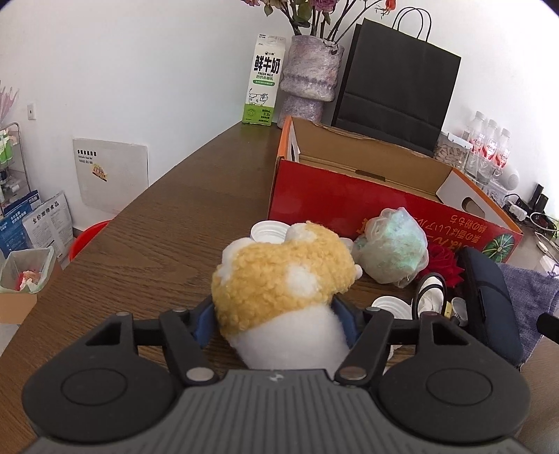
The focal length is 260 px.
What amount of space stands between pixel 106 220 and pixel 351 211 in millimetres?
1142

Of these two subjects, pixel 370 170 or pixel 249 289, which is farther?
pixel 370 170

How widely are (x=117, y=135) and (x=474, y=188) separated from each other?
1.044 meters

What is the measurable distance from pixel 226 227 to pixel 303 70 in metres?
0.440

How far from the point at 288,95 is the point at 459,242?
0.505m

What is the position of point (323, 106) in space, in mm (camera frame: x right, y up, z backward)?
(110, 304, -565)

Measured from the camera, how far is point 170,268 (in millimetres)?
189

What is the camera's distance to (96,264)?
0.173 metres

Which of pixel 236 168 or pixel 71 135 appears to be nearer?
pixel 236 168

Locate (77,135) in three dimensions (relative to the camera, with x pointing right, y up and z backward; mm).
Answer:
(-827, 405, -786)

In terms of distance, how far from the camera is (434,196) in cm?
43.9

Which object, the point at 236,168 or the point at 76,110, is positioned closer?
the point at 236,168

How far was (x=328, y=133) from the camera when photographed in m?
0.404

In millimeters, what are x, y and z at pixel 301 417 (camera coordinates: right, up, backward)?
(5, -38, -44)

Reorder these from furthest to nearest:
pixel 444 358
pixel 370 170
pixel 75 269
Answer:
1. pixel 370 170
2. pixel 75 269
3. pixel 444 358

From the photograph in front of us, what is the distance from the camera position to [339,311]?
121 millimetres

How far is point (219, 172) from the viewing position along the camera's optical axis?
339 millimetres

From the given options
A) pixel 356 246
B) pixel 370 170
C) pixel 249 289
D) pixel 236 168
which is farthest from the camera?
pixel 370 170

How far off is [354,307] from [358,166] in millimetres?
368

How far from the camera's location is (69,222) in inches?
40.36

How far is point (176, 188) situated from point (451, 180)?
46.4 centimetres

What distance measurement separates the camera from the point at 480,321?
0.492 ft

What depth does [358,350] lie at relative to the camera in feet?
0.231
